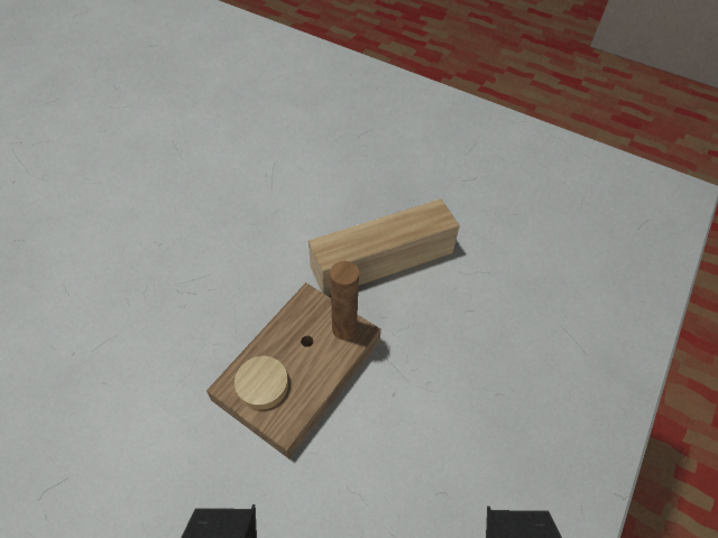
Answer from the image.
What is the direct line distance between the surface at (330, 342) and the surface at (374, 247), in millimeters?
66
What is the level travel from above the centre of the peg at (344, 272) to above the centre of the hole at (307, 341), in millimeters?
23
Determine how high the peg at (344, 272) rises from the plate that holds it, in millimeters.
59
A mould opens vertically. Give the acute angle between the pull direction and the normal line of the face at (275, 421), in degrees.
0
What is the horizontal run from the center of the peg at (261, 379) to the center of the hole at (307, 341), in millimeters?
36
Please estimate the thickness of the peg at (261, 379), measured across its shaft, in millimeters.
28
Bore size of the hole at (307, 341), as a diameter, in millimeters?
7
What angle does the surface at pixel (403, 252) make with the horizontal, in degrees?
90
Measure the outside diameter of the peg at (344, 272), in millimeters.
15
